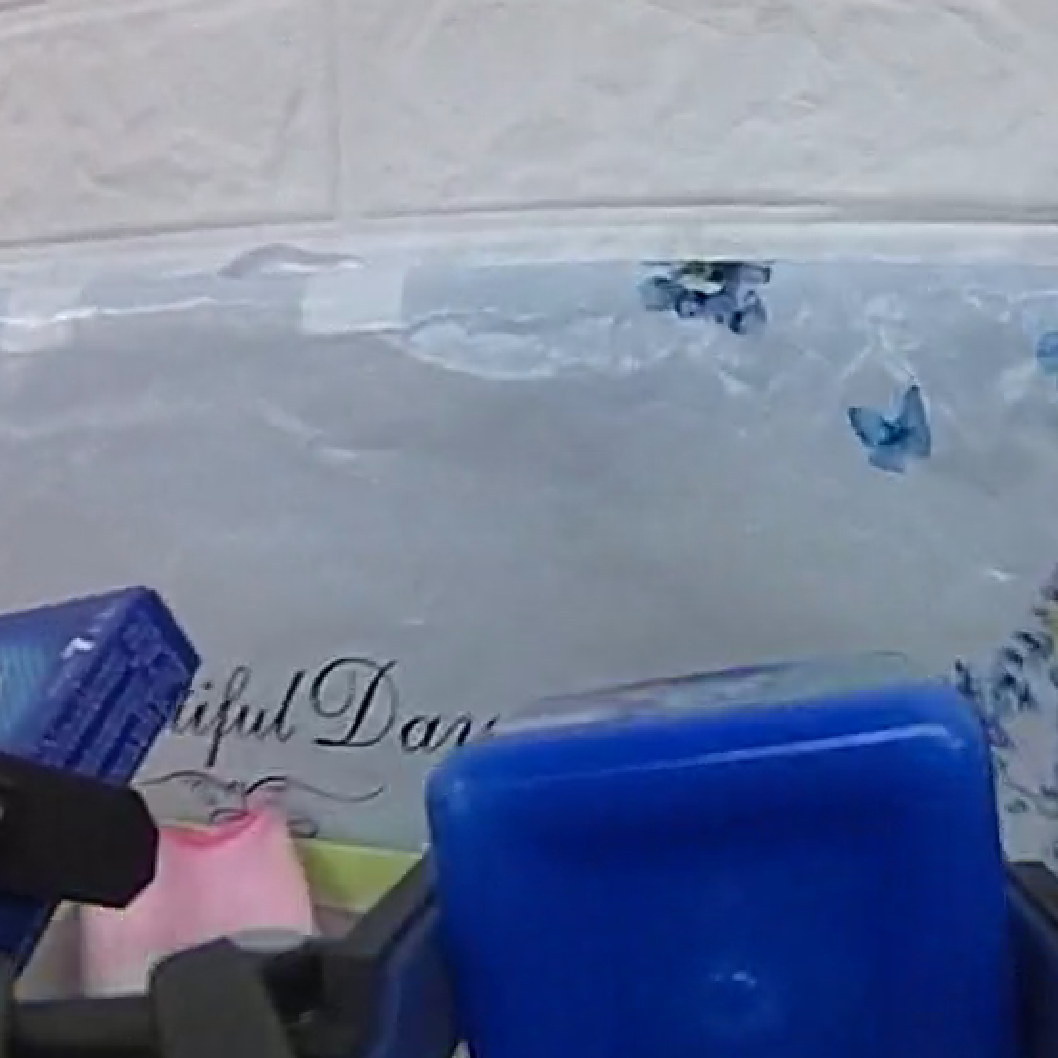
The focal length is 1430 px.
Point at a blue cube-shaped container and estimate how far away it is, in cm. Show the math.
Position in the image: (723, 907)
Endpoints: (457, 986), (1004, 925)
Size in pixels = √((1004 − 457)² + (986 − 925)²) = 550 px
Real size ≈ 4.6 cm
Depth = focal length × real size ÷ size in pixels = 1430 × 4.6 ÷ 550 = 12.0 cm
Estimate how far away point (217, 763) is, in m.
0.396
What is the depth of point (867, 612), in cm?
34.4
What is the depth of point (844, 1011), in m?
0.114
